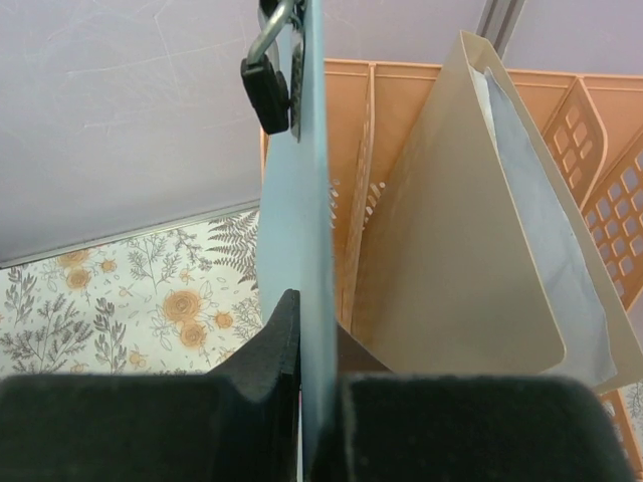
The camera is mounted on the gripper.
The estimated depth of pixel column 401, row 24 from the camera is 0.512m.
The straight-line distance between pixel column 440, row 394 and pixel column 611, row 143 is 0.449m.
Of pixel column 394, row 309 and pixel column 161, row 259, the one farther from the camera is pixel column 161, row 259.
